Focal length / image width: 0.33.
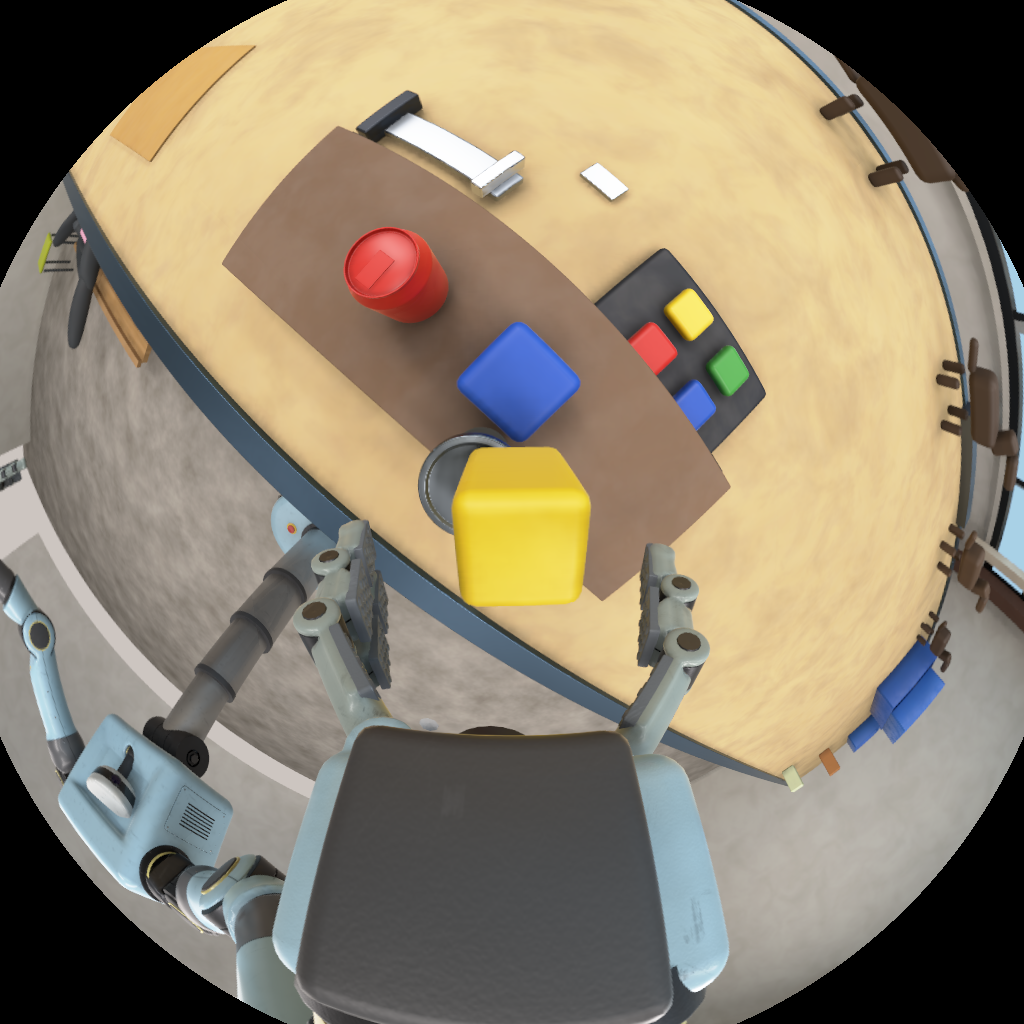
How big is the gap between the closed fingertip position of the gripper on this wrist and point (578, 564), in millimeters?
30

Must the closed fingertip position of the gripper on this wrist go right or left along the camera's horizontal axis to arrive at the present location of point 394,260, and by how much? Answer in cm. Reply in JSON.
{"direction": "left", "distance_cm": 7.0}

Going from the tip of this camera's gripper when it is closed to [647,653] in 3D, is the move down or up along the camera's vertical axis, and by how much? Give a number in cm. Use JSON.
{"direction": "down", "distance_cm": 2.3}

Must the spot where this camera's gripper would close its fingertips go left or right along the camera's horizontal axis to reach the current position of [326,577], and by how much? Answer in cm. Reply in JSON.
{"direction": "left", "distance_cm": 6.1}

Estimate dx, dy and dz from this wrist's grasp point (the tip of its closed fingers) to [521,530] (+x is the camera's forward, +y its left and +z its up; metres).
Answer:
(-0.016, -0.005, 0.015)

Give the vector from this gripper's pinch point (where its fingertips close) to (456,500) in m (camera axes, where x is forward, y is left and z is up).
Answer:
(-0.017, 0.020, 0.027)

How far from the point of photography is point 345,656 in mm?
68

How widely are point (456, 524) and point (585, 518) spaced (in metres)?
0.05

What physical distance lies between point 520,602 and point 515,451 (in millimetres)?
85

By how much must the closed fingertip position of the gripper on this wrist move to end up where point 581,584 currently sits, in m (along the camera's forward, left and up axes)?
(-0.001, -0.032, -0.009)

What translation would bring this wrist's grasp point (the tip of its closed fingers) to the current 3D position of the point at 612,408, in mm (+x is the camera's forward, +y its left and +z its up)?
(143, -92, 116)

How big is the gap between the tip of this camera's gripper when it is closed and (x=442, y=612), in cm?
36.8

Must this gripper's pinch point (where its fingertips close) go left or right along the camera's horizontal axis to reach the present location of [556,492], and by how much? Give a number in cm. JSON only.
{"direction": "right", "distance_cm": 1.8}

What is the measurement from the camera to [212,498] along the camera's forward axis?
131.5 centimetres

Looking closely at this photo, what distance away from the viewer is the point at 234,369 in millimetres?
333

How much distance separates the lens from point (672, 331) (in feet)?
1.05

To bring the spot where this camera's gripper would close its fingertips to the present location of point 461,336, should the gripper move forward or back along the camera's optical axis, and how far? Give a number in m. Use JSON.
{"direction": "forward", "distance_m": 0.115}

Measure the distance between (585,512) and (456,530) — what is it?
0.05 metres

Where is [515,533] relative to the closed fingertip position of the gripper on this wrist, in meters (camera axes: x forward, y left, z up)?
(-0.015, -0.002, 0.014)

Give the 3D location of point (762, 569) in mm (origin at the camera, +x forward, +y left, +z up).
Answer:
(487, -453, -104)
